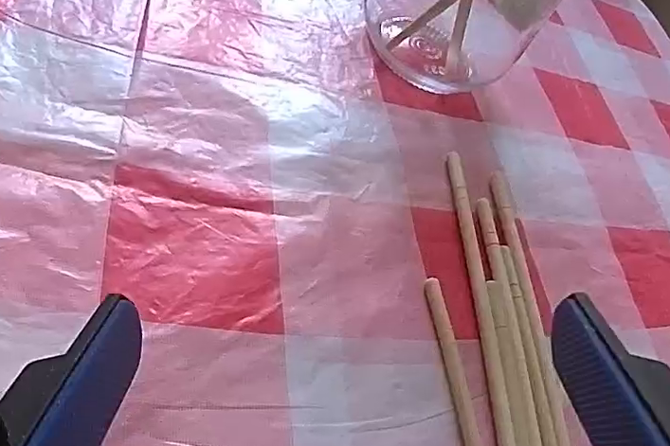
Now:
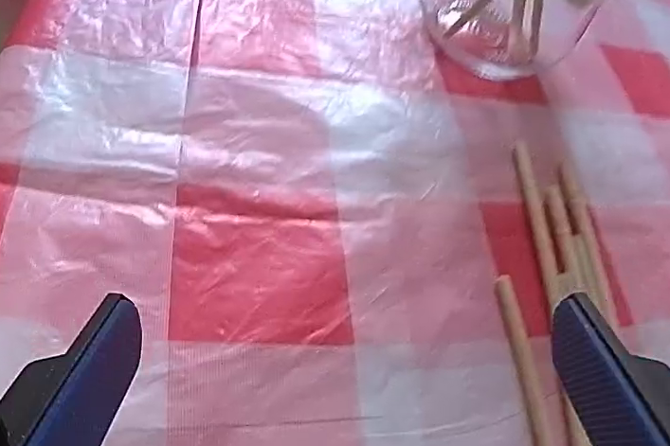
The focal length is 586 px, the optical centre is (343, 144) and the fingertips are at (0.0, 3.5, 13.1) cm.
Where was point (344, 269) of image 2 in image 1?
[277, 259]
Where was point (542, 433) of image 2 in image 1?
[469, 433]
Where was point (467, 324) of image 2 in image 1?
[395, 322]
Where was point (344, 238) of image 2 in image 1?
[278, 229]
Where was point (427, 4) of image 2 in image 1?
[371, 15]
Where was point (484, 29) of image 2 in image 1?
[425, 44]
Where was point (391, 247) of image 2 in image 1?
[324, 242]
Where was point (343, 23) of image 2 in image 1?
[288, 25]
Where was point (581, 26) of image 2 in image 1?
[519, 50]
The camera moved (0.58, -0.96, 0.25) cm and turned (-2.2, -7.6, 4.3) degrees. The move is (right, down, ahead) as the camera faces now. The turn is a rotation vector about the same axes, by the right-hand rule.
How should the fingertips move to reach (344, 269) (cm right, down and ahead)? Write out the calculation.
In image 1: (277, 259)
Lens distortion: small
Corrected for the turn = (277, 259) rotated by (2.2, 7.6, -4.3) degrees = (363, 237)
Parallax in y = 237 - 269 = -32 px
Pixels from centre = 237 - 144 = 93 px
Depth = (focal length * move down - pixels from centre * move ahead) / parallax = (586 * (-0.96) - 93 * 0.25) / (-32) = (-562.56 - 23.25) / (-32) = -585.81 / (-32) = 18.3 cm
Right of the camera = (x - centre x) * depth / focal length = (344 - 343) * 18.3 / 586 = 0.0 cm
Down from the camera = (y - centre y) * depth / focal length = (269 - 144) * 18.3 / 586 = 3.9 cm
From the fingertips = (right, down, depth) - fingertips = (0.0, 3.9, 18.3) - (0.0, 3.5, 13.1) = (0.0, 0.4, 5.2) cm
Between the fingers? no
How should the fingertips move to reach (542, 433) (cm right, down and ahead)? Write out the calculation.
In image 1: (469, 433)
Lens distortion: too large to triangulate
Estimated depth ~ 15.9 cm
Right of the camera ~ 6.2 cm
Down from the camera ~ 9.0 cm
From the fingertips = (right, down, depth) - fingertips = (6.2, 9.0, 15.9) - (0.0, 3.5, 13.1) = (6.2, 5.5, 2.8) cm
Between the fingers? no
